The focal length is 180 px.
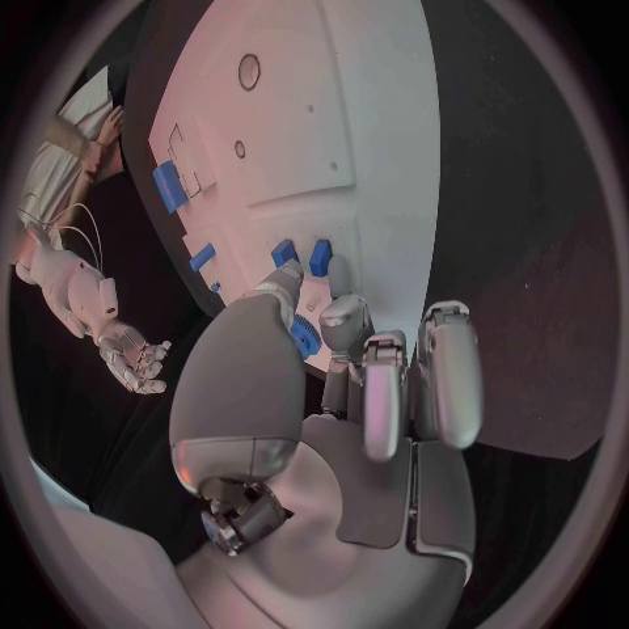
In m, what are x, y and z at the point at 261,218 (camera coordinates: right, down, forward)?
(-0.055, -0.077, 0.160)

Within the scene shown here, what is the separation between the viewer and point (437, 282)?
0.111 meters

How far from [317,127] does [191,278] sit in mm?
525

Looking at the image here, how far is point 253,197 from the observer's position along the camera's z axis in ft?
0.458

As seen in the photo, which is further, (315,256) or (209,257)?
(209,257)

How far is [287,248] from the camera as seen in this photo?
0.484 ft

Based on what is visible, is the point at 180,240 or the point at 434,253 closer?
the point at 434,253

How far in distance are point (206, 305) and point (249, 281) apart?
0.383m

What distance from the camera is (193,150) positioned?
131mm

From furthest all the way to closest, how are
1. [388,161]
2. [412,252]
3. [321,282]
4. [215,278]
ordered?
1. [215,278]
2. [321,282]
3. [412,252]
4. [388,161]

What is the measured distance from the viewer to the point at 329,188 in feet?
0.343

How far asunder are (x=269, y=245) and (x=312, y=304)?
0.228ft

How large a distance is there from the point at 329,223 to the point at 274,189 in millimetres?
49

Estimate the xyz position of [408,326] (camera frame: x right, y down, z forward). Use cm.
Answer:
(8.1, 0.8, 14.5)

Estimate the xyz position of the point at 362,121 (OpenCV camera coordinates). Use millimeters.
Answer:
(25, -87, 74)

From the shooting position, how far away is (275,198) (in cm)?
13.8

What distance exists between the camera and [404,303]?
0.133m

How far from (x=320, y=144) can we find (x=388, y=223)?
0.193ft

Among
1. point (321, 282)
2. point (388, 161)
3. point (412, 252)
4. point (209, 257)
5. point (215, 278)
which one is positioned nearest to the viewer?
point (388, 161)

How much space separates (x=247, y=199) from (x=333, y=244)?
0.294 ft

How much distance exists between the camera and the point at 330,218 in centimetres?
12.3

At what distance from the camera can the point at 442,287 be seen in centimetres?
11.1

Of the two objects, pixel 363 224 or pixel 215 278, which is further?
pixel 215 278
